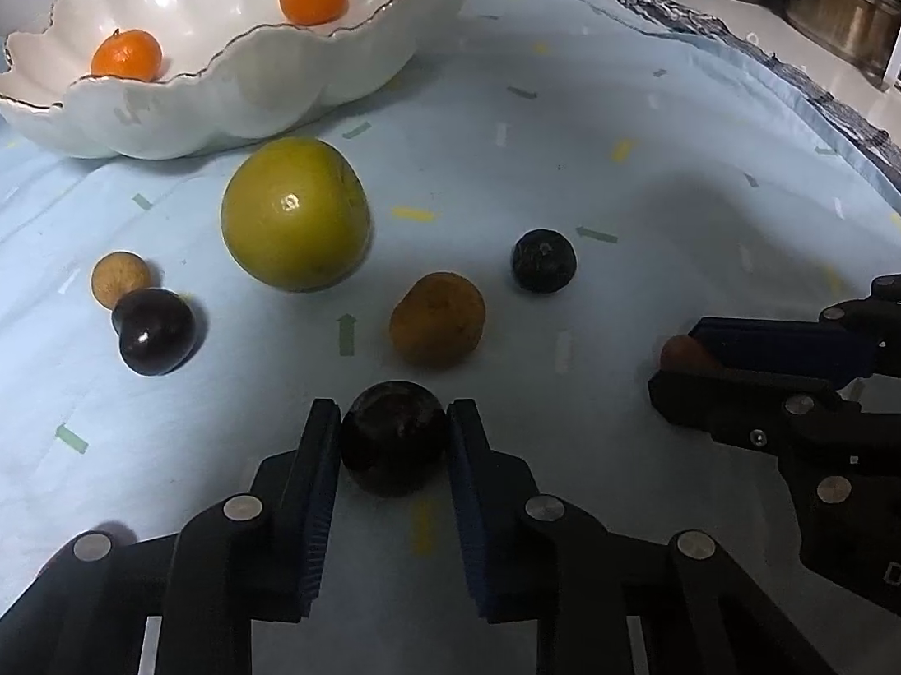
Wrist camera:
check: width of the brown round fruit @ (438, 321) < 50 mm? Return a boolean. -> True
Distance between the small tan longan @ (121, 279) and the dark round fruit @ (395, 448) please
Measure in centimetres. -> ~11.2 cm
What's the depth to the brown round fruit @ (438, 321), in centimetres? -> ~13.5 cm
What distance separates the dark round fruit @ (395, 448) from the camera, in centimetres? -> ~10.9 cm
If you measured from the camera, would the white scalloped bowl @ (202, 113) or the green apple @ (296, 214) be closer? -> The green apple
